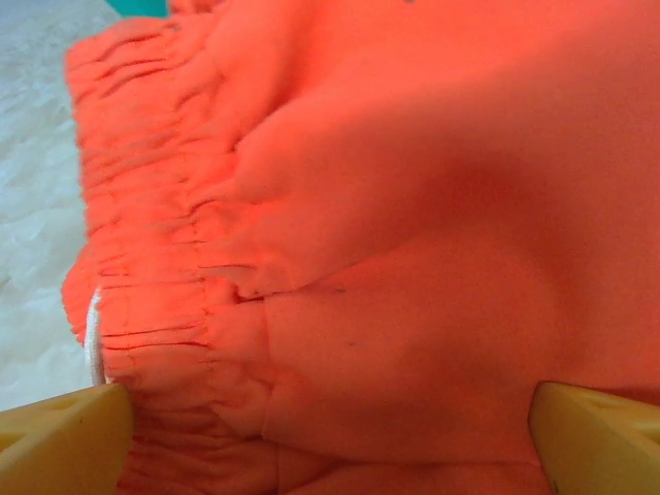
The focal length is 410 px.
Checking: how far is the white drawstring near <95, 335> from my camera right now? (in centimeters) 9.6
Is the surface at <31, 353> or is the surface at <337, 269> the farther one from the camera? surface at <31, 353>
Report the point-to-point distance between the white drawstring near <95, 335> and the surface at <31, 353>. (in centimeters) 13.0
